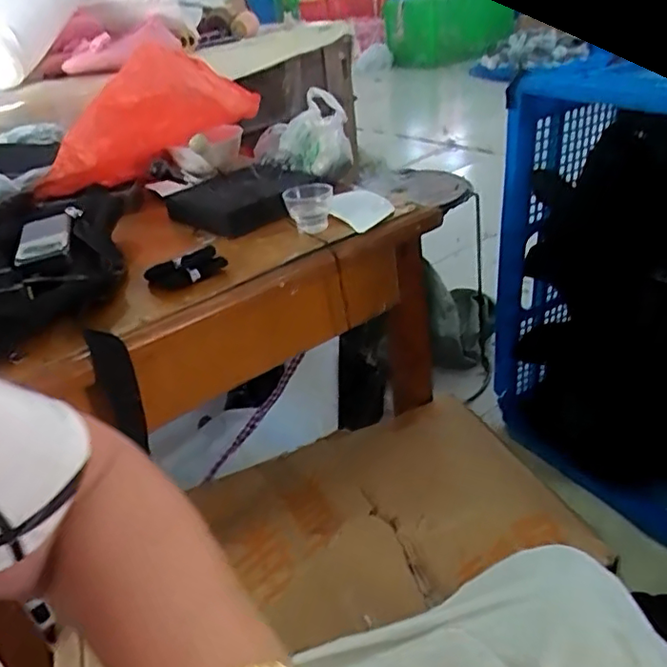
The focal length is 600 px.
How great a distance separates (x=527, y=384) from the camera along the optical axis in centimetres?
114.1

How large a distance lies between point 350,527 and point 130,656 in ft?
1.298

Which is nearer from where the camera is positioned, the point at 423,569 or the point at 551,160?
the point at 423,569

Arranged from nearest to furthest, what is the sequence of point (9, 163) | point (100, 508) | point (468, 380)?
1. point (100, 508)
2. point (9, 163)
3. point (468, 380)

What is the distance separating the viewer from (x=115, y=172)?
835mm

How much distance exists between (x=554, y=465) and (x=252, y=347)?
28.00 inches

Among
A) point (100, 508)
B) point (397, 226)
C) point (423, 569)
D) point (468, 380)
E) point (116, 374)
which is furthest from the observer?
point (468, 380)

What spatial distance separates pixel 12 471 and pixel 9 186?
698 millimetres

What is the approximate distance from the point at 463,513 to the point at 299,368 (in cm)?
58.5

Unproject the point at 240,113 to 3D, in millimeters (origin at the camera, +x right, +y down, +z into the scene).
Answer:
(-135, -318, 874)

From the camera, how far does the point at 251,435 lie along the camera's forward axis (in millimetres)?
1102

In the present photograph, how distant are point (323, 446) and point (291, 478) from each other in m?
0.067

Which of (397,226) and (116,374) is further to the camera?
(397,226)

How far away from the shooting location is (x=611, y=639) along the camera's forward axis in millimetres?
360

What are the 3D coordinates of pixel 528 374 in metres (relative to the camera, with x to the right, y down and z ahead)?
(0.365, 0.078, 1.127)

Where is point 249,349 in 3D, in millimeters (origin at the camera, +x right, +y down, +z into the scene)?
(-87, 16, 620)

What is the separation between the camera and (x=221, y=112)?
2.725 ft

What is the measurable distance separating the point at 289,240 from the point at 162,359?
7.23 inches

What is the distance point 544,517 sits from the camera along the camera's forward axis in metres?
0.644

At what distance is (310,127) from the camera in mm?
793

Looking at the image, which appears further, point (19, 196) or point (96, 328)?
point (19, 196)

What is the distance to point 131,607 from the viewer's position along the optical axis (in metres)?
0.270

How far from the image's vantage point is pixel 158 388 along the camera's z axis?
2.101 feet
